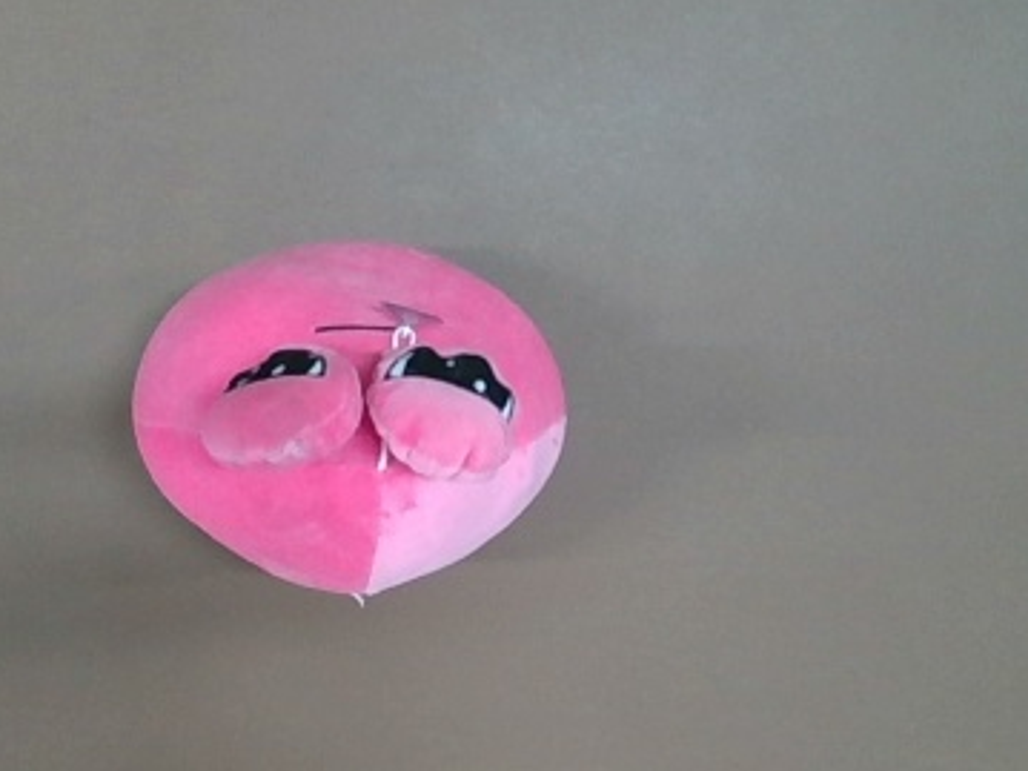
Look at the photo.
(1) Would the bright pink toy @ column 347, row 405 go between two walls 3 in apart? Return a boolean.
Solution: false
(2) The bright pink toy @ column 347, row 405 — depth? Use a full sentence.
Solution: In this image, the depth of the bright pink toy @ column 347, row 405 is roughly 0.385 m.
